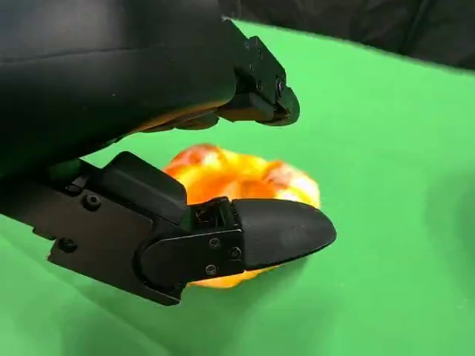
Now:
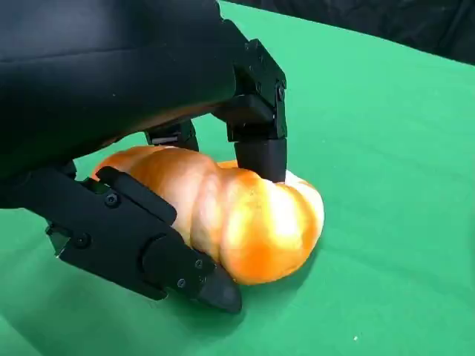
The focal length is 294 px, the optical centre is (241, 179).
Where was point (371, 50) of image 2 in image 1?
[342, 57]
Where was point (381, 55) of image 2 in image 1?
[350, 60]
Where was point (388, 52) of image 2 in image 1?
[357, 57]
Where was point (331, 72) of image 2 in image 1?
[309, 78]
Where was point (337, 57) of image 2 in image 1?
[313, 65]
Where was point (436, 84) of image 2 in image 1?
[397, 84]
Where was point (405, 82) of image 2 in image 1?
[372, 84]
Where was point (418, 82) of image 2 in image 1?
[383, 83]
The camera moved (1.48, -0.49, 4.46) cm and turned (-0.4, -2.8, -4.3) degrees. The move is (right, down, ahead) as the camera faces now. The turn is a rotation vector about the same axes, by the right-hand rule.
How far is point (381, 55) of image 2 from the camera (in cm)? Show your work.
In image 1: (350, 60)
Lens distortion: small
Without the rotation = (350, 60) rotated by (0.4, 2.8, 4.3) degrees = (376, 64)
Disparity in y = 64 − 55 = 9 px, too small to triangulate
Estimated depth ≈ 36.7 cm
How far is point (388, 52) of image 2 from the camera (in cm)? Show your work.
In image 1: (357, 57)
Lens distortion: small
Without the rotation = (357, 57) rotated by (0.4, 2.8, 4.3) degrees = (384, 62)
Disparity in y = 62 − 52 = 10 px
Pixels from centre = 62 − 179 = -117 px
Depth = (focal length × move down − pixels from centre × move ahead) ÷ disparity = (294 × (-0.49) − (-117) × 4.46) ÷ 10 = (-144.06 − (-521.82)) ÷ 10 = 377.76 ÷ 10 = 37.8 cm
